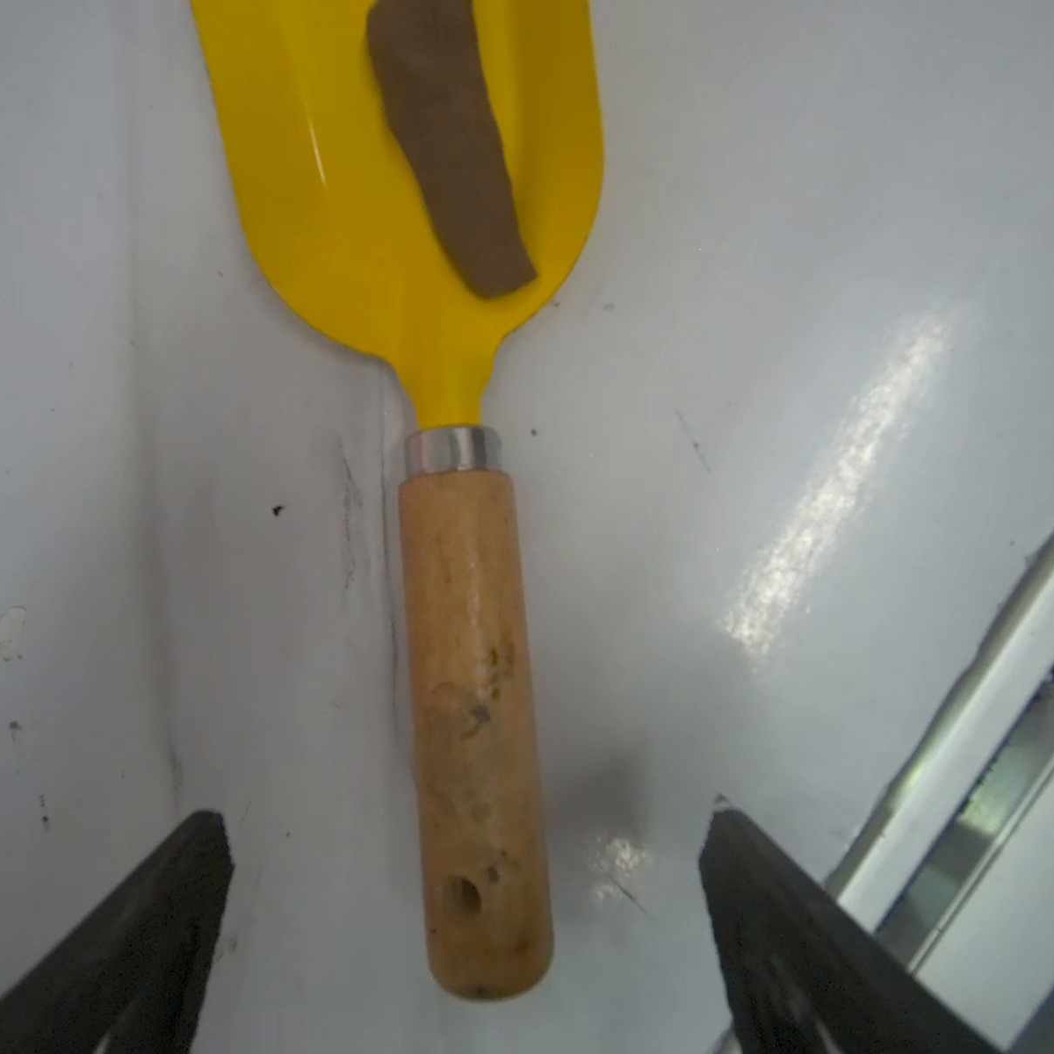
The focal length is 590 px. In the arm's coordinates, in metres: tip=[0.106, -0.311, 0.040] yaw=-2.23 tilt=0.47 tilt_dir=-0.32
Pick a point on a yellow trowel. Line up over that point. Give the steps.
Yellow trowel: at (477, 695)
Going straight down, the gripper lands at: (469, 848)
Error right in the picture ~ 0.001 m
Error up in the picture ~ 0.022 m
Picture right, in the arm's axes = (cos(yaw), sin(yaw)) = (cos(-2.23), sin(-2.23)) = (-0.612, -0.790)
Picture up, in the arm's axes = (-sin(yaw), cos(yaw)) = (0.790, -0.612)
Move = error right * picture right + error up * picture up = 0.001 * (-0.612, -0.790) + 0.022 * (0.790, -0.612) = (0.017, -0.014) m
New position = tip + move = (0.106, -0.311) + (0.017, -0.014) = (0.123, -0.325) m
Length of the move = sqrt(0.017**2 + (-0.014)**2) = 0.022 m
Lined up to begin with (within 0.02 m)? 0.022 >= 0.02, so no
